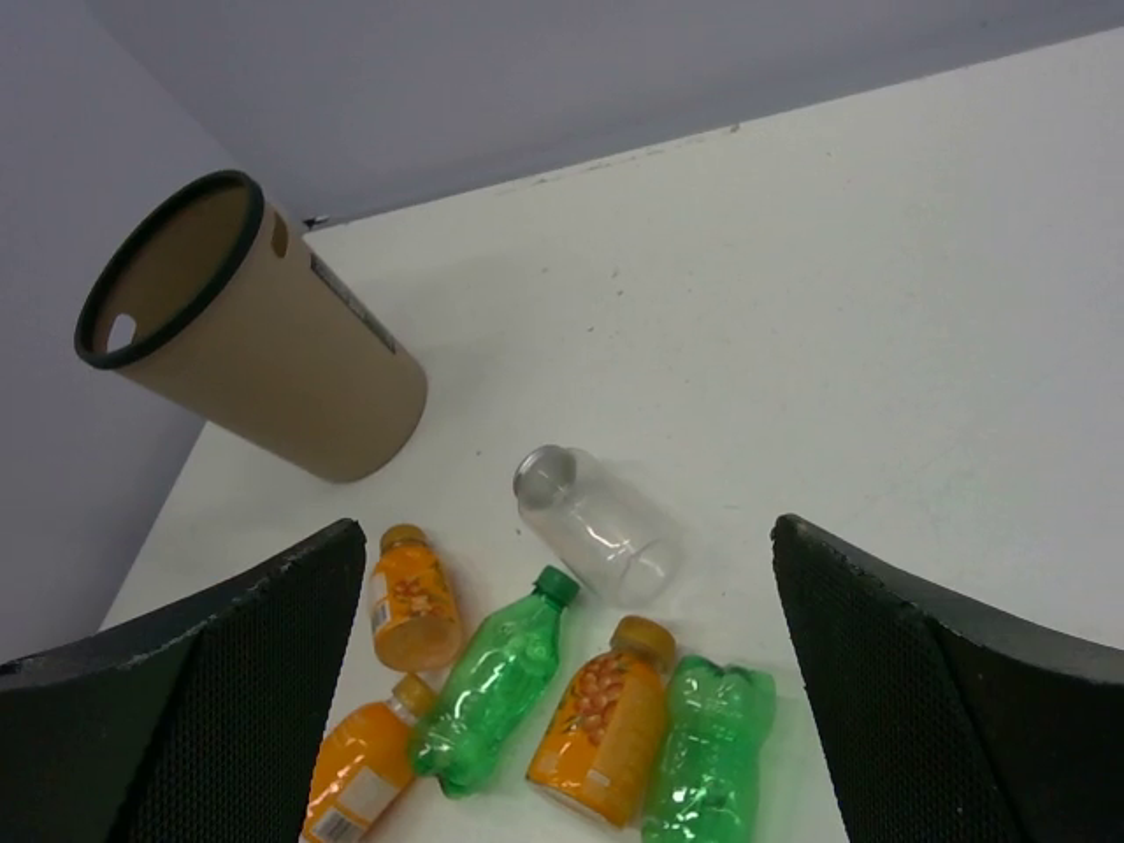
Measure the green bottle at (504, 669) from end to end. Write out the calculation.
Physical size ≈ 15.3 cm
Endpoints: (436, 775), (566, 575)
Size in pixels = √((566 - 436)² + (775 - 575)²) = 239 px
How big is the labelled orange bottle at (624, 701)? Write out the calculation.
Physical size ≈ 11.7 cm
Endpoints: (574, 807), (662, 625)
Size in pixels = √((662 - 574)² + (807 - 625)²) = 202 px
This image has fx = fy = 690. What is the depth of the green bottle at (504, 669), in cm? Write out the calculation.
Distance = focal length × physical size / size in pixels = 690 × 15.3 / 239 = 44.2 cm
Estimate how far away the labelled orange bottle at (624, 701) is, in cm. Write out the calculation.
Distance = focal length × physical size / size in pixels = 690 × 11.7 / 202 = 40.0 cm
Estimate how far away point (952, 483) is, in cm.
42.9
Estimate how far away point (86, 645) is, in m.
0.08
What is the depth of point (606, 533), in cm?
52.0
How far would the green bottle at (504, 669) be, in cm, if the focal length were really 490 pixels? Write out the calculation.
Distance = focal length × physical size / size in pixels = 490 × 15.3 / 239 = 31.4 cm
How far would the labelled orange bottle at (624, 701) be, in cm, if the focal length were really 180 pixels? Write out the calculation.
Distance = focal length × physical size / size in pixels = 180 × 11.7 / 202 = 10.4 cm
